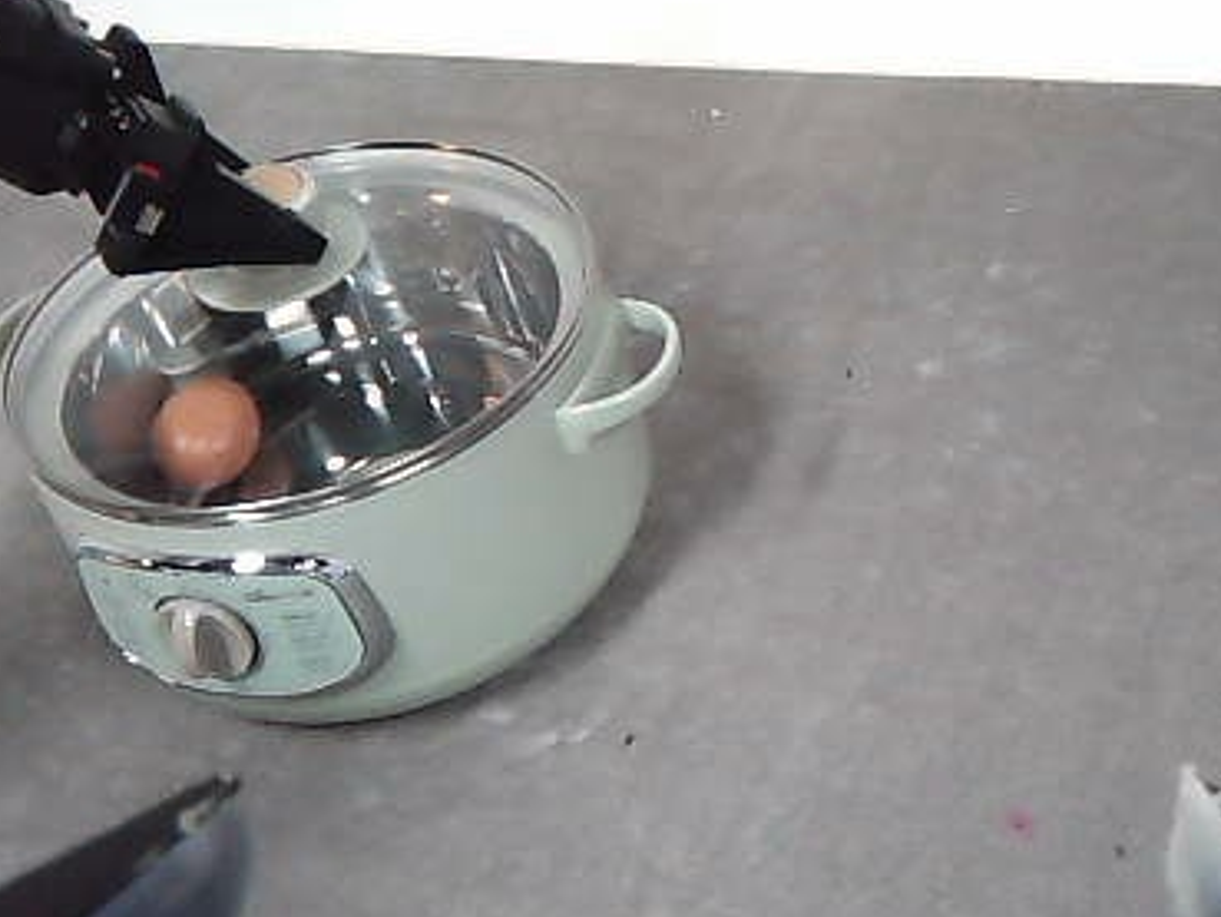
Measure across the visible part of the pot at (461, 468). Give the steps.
Real size ≈ 23.1 cm
Edges: (79, 575), (622, 298)
Size in pixels = √((622 - 79)² + (575 - 298)²) = 610 px
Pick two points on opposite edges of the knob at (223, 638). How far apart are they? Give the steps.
Real size ≈ 3.3 cm
Edges: (167, 638), (256, 638)
Size in pixels = 256 - 167 = 89 px
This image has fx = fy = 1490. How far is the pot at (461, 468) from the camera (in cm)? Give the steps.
Depth = focal length × real size / size in pixels = 1490 × 23.1 / 610 = 56.4 cm
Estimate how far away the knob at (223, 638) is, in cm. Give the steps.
Depth = focal length × real size / size in pixels = 1490 × 3.3 / 89 = 55.2 cm
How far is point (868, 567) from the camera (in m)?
0.642
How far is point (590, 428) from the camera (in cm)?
56.4
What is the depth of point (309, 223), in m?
0.609
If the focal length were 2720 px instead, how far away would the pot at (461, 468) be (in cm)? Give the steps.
Depth = focal length × real size / size in pixels = 2720 × 23.1 / 610 = 103.0 cm
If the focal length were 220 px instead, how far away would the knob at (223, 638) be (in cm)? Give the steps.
Depth = focal length × real size / size in pixels = 220 × 3.3 / 89 = 8.2 cm
